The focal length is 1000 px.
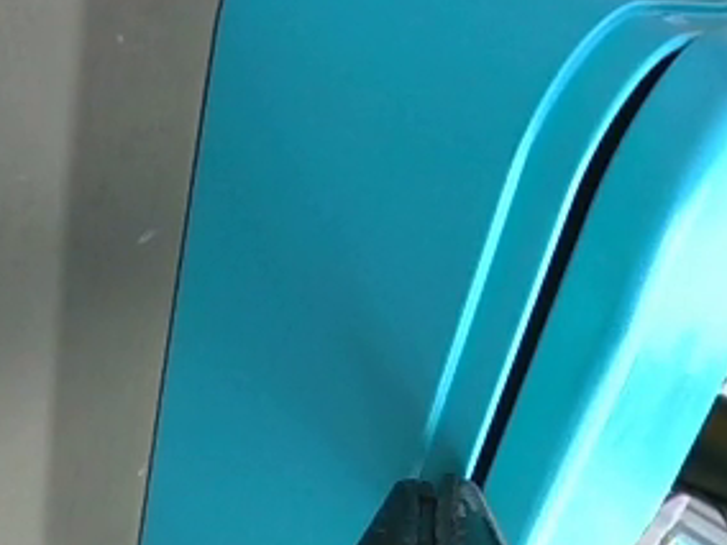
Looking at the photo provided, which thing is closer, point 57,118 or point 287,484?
point 57,118

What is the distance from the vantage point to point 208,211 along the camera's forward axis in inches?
6.23

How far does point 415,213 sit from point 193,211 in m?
0.04

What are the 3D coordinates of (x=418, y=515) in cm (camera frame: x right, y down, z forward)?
(0.7, 3.1, 12.5)

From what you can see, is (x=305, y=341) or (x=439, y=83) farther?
(x=305, y=341)

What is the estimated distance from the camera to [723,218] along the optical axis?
0.14 m

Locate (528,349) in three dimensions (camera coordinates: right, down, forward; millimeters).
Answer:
(23, 11, 137)

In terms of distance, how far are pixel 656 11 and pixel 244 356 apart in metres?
0.08

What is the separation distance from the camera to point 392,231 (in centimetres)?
13.6

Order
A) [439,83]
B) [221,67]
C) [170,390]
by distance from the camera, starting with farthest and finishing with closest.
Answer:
[170,390] > [221,67] > [439,83]

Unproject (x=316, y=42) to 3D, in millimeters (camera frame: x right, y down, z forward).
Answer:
(-6, -31, 139)

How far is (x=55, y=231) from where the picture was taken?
142 millimetres

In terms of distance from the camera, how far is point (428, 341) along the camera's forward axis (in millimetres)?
136

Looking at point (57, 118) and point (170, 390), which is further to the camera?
point (170, 390)

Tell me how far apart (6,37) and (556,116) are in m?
0.07

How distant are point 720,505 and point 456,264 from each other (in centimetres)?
47.8

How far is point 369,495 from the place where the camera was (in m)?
0.15

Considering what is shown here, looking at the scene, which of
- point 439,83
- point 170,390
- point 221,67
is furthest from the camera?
point 170,390

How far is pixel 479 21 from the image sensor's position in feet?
0.42

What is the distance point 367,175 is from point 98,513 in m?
0.09

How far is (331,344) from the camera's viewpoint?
14.8cm

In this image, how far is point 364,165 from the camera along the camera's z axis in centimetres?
13.7

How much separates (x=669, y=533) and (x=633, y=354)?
0.83 metres
